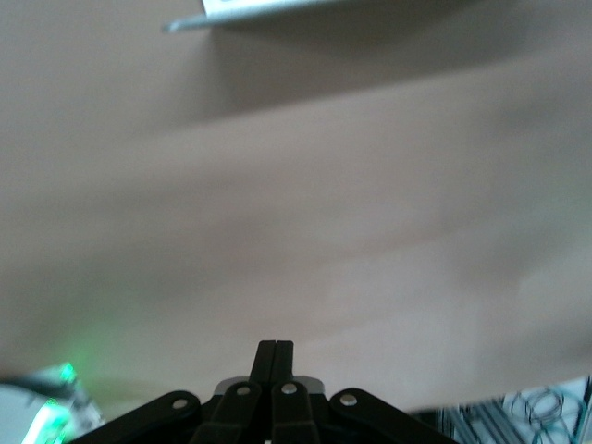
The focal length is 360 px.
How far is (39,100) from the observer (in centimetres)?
30.1

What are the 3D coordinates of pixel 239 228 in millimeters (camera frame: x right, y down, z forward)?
(-63, 3, 381)

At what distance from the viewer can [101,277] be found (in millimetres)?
384

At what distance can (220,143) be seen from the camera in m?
0.337

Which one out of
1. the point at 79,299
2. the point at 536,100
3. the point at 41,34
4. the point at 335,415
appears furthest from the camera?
the point at 79,299

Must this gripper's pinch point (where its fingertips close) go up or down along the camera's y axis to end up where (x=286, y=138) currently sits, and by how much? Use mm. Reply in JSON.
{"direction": "up", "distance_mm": 146}

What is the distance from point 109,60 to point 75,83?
1.42 inches

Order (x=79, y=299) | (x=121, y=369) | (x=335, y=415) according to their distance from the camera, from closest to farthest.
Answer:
(x=335, y=415) < (x=79, y=299) < (x=121, y=369)

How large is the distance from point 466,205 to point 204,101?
0.302 meters

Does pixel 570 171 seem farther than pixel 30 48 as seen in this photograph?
Yes

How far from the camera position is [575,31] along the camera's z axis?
0.335 m

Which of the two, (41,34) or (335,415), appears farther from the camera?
(41,34)

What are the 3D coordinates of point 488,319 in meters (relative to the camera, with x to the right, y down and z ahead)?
(0.265, 0.131, 0.497)

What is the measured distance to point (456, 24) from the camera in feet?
1.044

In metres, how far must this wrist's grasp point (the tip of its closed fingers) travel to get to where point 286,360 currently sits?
0.026

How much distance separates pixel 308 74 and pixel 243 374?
1.249 ft

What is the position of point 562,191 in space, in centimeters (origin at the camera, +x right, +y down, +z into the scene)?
(30.9, -4.1, 41.6)

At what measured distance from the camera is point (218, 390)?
13.6cm

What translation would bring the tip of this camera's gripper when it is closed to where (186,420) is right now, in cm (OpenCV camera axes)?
(-2.3, -0.5, -5.9)

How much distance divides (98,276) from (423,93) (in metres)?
0.383

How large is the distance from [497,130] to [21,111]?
17.61 inches

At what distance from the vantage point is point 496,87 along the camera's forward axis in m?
0.349

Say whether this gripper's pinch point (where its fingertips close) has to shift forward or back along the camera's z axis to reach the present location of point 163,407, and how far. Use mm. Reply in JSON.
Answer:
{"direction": "back", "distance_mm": 57}

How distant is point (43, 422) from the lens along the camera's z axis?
0.447 m

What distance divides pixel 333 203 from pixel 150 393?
35.4 centimetres

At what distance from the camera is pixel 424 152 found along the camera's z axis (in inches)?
14.56

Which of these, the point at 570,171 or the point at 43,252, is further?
the point at 570,171
